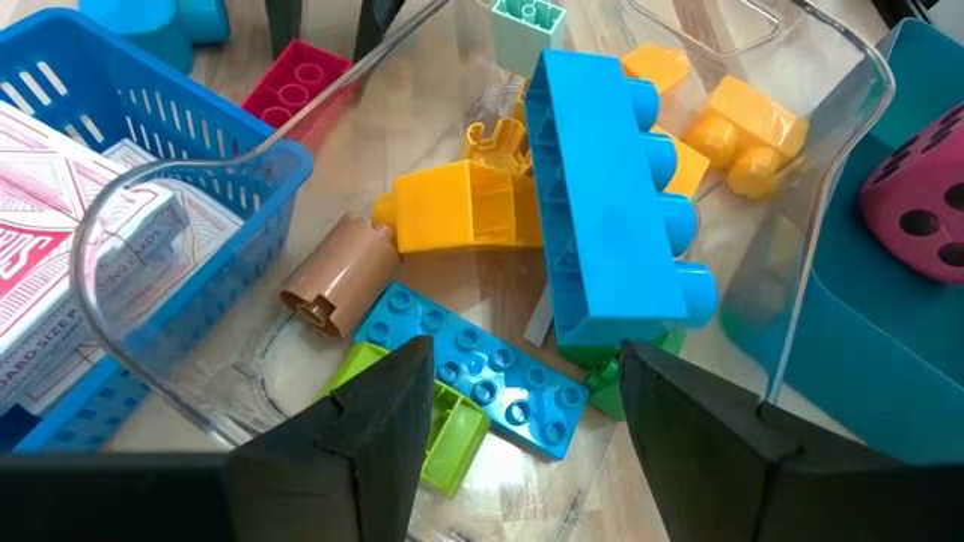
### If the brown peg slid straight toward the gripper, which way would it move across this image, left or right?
Right

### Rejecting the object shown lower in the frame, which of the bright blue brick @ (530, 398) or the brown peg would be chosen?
The brown peg

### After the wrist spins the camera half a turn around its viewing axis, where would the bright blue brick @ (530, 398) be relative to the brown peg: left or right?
Left

